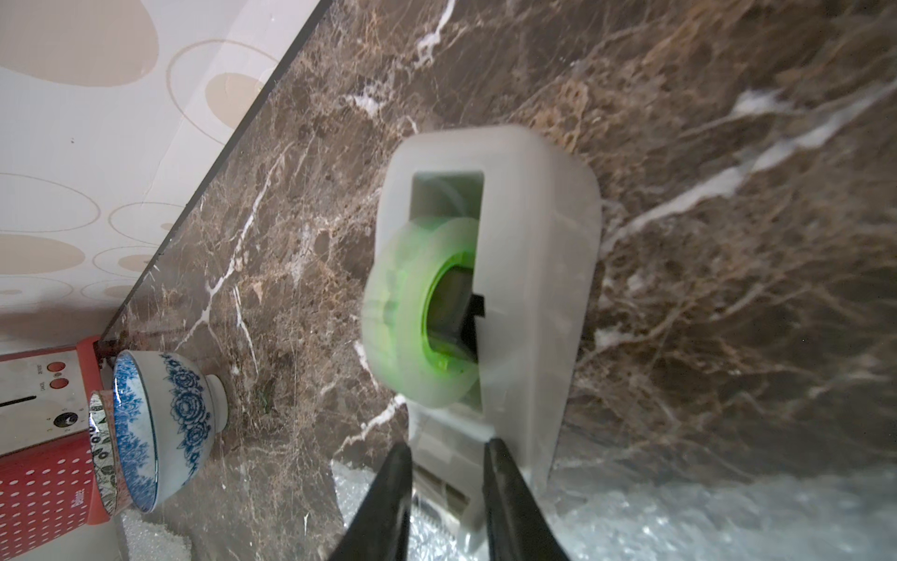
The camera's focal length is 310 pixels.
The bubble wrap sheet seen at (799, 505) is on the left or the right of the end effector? right
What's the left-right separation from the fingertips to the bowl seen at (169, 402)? left by 201 mm
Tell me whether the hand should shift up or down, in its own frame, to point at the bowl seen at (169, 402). down
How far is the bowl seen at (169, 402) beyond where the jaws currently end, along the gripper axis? 100 mm
